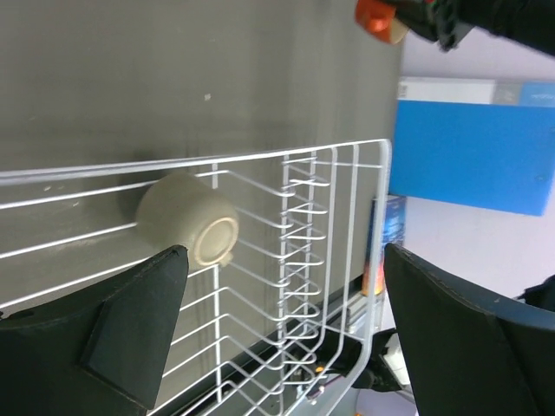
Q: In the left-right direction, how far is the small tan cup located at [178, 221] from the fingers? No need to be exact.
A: 7 centimeters left
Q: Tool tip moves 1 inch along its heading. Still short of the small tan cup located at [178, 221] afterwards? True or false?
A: true
